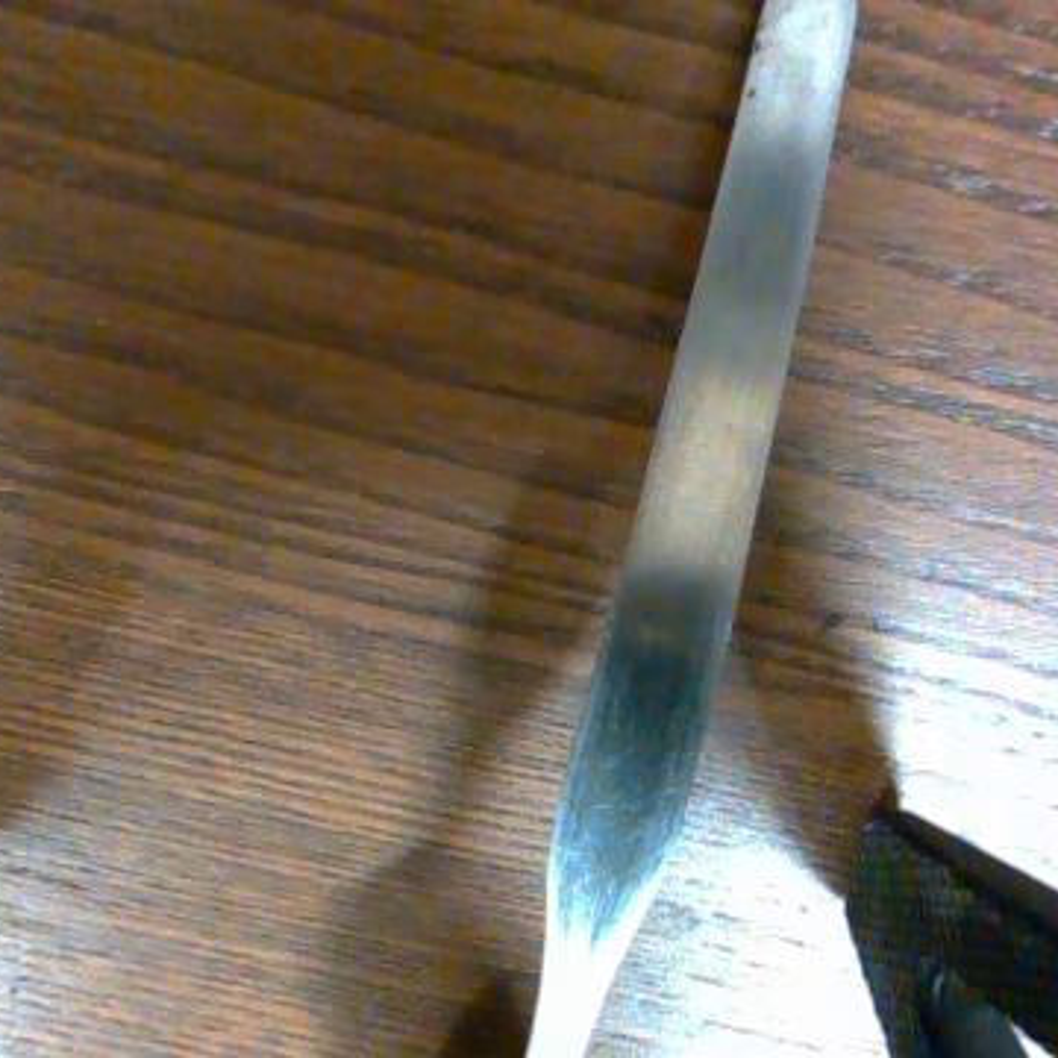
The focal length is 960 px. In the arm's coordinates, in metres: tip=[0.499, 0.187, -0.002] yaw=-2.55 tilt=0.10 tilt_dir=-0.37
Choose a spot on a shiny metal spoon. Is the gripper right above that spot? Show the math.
Shiny metal spoon: at (680, 583)
Spot straight below the gripper: (399, 838)
Gap right in the picture ≈ 0.023 m
Gap up in the picture ≈ 0.035 m
Picture right, in the arm's axes = (cos(yaw), sin(yaw)) = (cos(-2.55), sin(-2.55)) = (-0.830, -0.558)
Picture up, in the arm's axes = (-sin(yaw), cos(yaw)) = (0.558, -0.830)
Move = gap right * picture right + gap up * picture up = 0.023 * (-0.830, -0.558) + 0.035 * (0.558, -0.830) = (0.000, -0.042) m
Goal = tip + move = (0.499, 0.187) + (0.000, -0.042) = (0.499, 0.145) m
Length of the move = sqrt(0.000^2 + (-0.042)^2) = 0.042 m
Lined up (within 0.02 m)? 0.042 >= 0.02, so no
